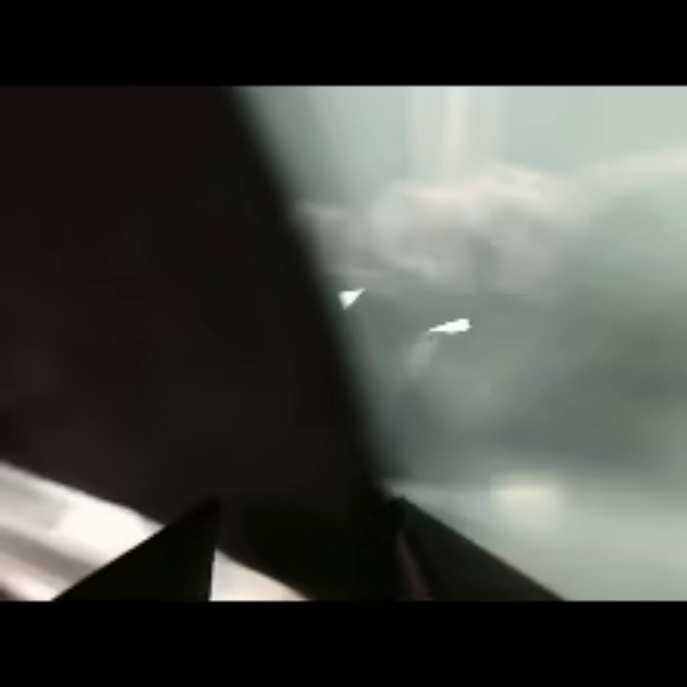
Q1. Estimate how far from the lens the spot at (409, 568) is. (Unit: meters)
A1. about 0.17 m

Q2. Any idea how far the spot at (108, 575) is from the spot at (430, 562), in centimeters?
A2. about 7 cm

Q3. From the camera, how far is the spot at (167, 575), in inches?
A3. about 6 in

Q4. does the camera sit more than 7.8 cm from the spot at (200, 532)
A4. yep

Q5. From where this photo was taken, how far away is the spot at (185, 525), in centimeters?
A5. about 17 cm

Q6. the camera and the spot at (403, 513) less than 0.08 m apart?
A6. nope

